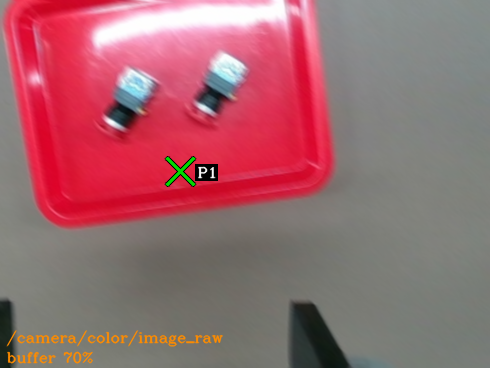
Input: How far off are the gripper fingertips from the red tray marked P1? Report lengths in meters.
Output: 0.381 metres
